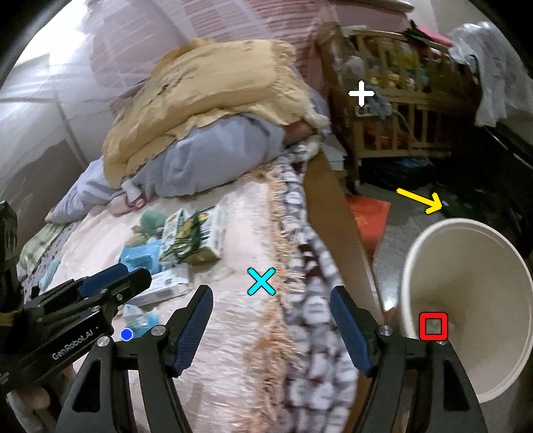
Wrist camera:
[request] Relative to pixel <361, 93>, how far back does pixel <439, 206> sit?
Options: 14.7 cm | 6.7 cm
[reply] 14.7 cm
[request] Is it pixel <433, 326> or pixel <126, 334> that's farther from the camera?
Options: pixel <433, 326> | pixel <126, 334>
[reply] pixel <433, 326>
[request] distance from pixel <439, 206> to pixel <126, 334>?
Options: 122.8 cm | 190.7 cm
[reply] 122.8 cm
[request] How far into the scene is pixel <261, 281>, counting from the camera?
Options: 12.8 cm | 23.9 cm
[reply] 23.9 cm
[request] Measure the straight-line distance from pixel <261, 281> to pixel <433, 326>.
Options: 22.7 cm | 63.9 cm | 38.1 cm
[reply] 38.1 cm
